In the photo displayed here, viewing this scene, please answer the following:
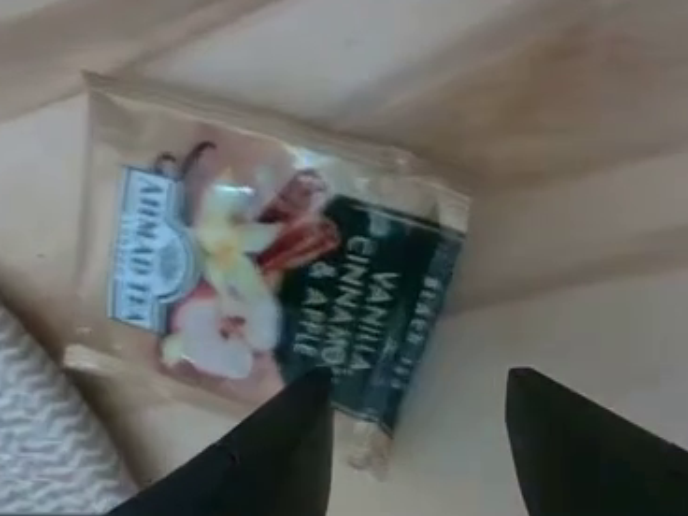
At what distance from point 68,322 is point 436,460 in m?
0.089

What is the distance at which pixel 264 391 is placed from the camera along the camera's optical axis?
5.05 inches

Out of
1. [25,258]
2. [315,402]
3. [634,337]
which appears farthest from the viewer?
[25,258]

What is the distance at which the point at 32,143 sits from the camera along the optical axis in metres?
0.133

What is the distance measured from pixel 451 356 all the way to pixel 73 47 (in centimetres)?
9.8

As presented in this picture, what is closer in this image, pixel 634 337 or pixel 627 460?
pixel 627 460

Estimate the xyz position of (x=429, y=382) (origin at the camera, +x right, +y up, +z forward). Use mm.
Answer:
(17, -25, 123)

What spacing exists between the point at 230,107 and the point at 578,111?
63mm

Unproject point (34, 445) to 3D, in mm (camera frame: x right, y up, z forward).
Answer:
(-72, -44, 142)

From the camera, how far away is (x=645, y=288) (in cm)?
10.7

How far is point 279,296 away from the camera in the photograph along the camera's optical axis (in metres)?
0.119

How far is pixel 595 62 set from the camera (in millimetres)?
101

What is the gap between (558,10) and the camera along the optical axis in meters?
0.100

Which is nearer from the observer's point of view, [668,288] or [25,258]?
[668,288]

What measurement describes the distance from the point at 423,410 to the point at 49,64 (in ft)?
0.343

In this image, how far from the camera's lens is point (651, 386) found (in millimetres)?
111

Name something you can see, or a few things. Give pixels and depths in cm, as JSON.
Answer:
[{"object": "beige tea sachet", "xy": [262, 266], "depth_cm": 11.8}]

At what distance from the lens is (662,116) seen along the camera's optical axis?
0.100 m
